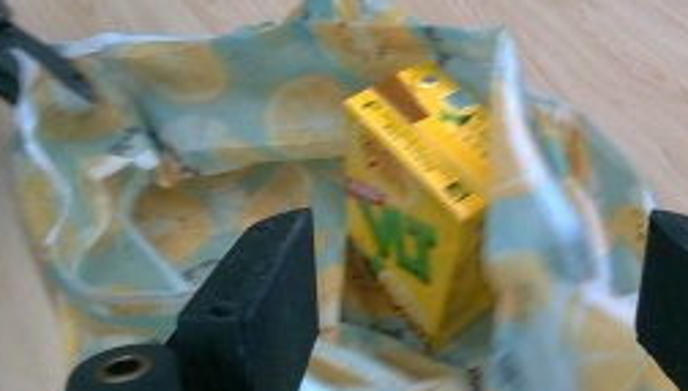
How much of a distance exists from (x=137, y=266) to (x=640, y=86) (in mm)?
314

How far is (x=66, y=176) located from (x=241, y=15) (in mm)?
204

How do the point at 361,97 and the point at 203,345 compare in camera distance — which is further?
the point at 361,97

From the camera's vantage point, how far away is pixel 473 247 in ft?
0.648

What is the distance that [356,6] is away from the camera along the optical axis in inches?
14.28

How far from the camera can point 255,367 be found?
7.3 centimetres

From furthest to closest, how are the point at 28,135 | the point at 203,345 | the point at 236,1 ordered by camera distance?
1. the point at 236,1
2. the point at 28,135
3. the point at 203,345

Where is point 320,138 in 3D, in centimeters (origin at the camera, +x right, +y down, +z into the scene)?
(-0.9, -2.5, 26.5)

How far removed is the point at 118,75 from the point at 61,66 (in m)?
0.022

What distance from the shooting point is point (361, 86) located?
24.6 cm

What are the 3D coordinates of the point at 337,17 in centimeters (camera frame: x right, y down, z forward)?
(-0.2, -10.1, 34.4)

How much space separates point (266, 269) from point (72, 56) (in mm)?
224

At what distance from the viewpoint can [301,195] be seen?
30.7 cm

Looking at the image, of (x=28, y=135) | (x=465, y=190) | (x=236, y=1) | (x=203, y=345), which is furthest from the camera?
(x=236, y=1)

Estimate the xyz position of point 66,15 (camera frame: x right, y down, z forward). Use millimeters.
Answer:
(-176, -116, 413)

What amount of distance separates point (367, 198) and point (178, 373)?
0.530 feet

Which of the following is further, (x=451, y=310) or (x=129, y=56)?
(x=129, y=56)

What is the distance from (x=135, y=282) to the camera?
245 mm

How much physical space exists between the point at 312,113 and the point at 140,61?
0.254 feet

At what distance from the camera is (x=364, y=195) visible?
22.6 cm

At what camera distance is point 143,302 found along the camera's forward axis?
0.231m

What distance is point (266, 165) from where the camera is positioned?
310 mm

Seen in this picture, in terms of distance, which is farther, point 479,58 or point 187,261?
point 187,261
